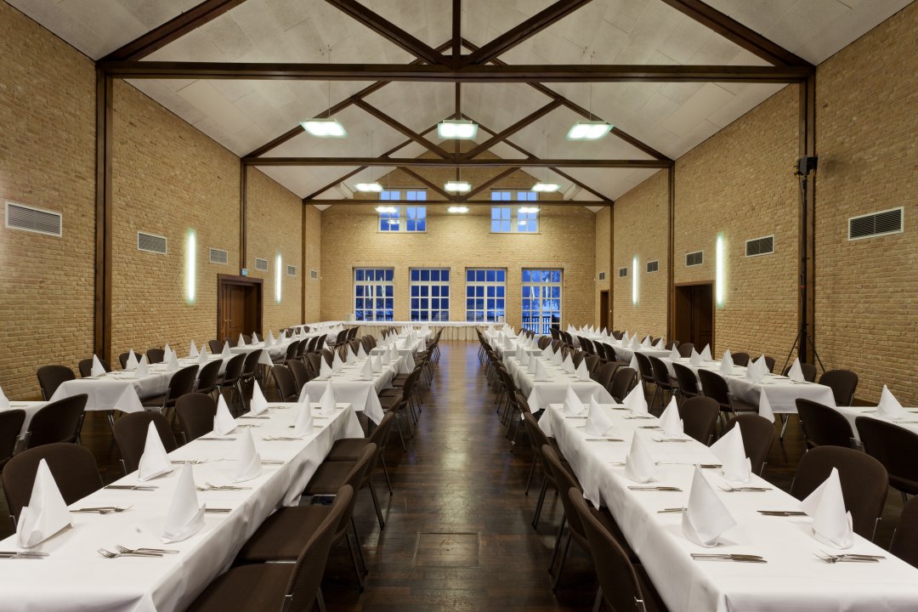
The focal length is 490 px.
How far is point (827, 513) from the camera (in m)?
1.757
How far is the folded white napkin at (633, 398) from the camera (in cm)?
382.2
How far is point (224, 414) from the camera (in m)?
3.088
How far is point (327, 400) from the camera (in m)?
3.801
